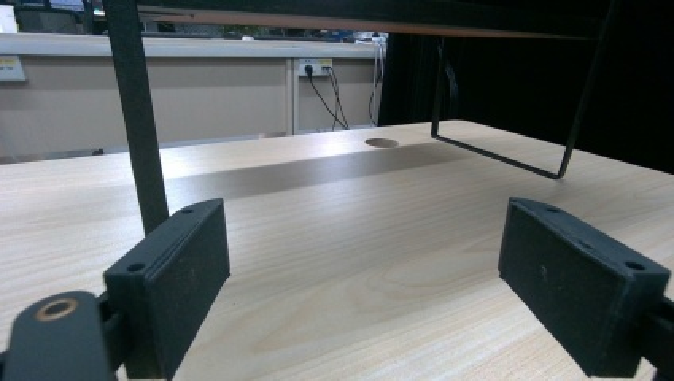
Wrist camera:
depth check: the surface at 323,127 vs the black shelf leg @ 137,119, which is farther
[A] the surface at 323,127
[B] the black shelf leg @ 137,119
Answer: A
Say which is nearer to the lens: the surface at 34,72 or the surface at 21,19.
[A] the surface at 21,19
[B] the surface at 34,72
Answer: B
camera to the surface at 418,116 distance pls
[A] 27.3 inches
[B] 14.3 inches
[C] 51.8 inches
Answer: C
